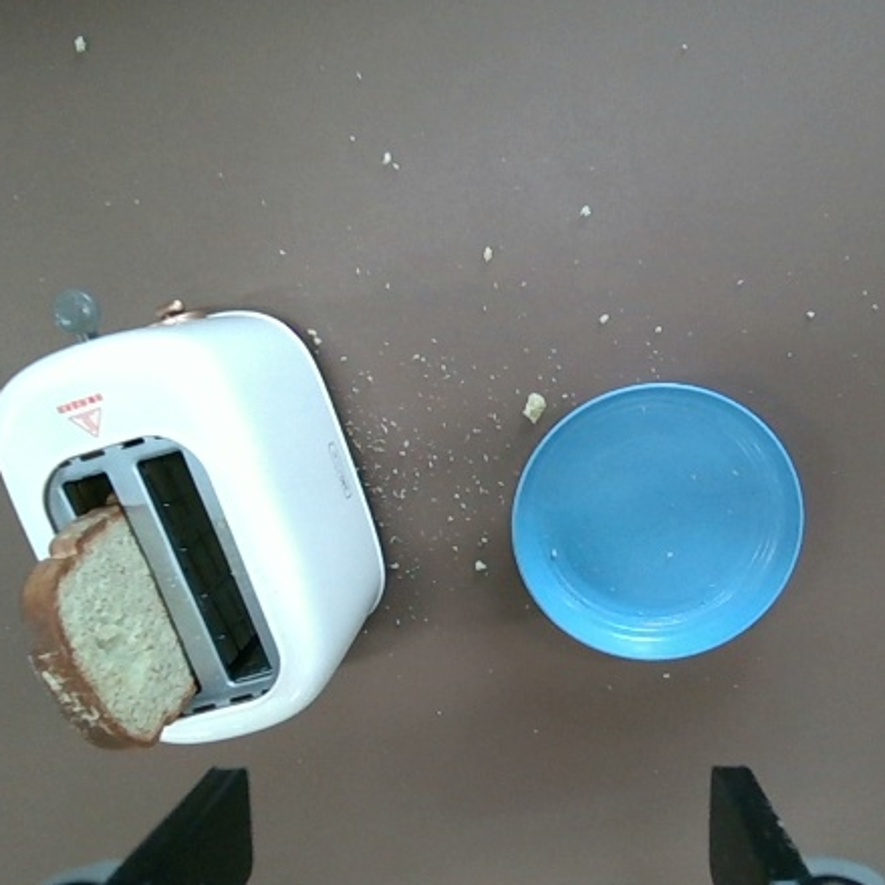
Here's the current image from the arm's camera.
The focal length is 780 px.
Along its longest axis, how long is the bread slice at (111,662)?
4.2 in
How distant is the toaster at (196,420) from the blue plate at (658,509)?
12.0 in
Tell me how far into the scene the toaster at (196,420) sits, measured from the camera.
14.9 in
